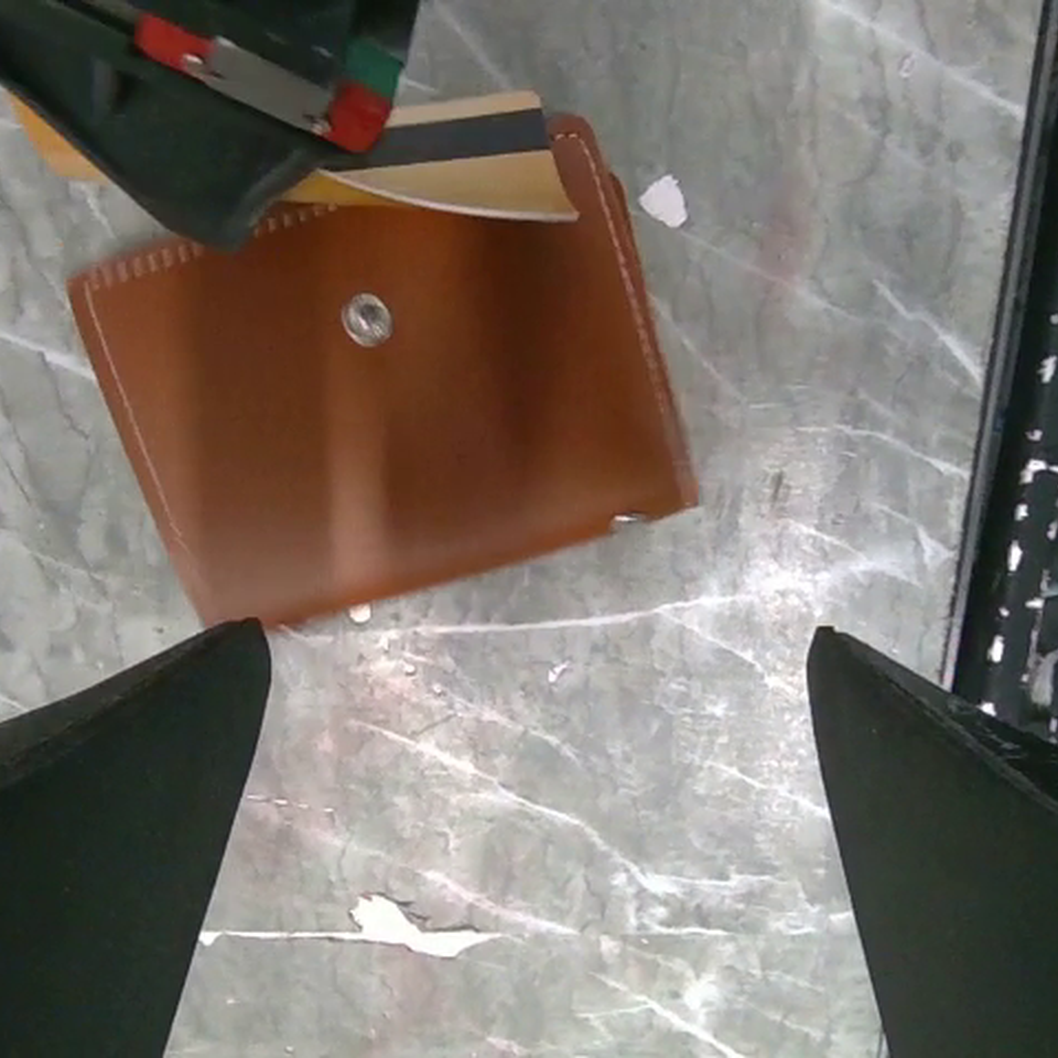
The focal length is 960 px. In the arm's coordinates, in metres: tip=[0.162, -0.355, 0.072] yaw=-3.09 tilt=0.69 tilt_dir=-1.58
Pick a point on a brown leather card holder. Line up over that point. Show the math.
Brown leather card holder: at (391, 395)
Spot straight below the gripper: (531, 567)
Error right in the picture ≈ -0.027 m
Error up in the picture ≈ 0.035 m
Picture right, in the arm's axes = (cos(yaw), sin(yaw)) = (cos(-3.09), sin(-3.09)) = (-0.999, -0.052)
Picture up, in the arm's axes = (-sin(yaw), cos(yaw)) = (0.052, -0.999)
Move = error right × picture right + error up × picture up = -0.027 × (-0.999, -0.052) + 0.035 × (0.052, -0.999) = (0.029, -0.034) m
New position = tip + move = (0.162, -0.355) + (0.029, -0.034) = (0.191, -0.389) m
Distance to move = √(0.029² + (-0.034)²) = 0.045 m
Lined up before the move (within 0.02 m)? 0.045 ≥ 0.02, so no
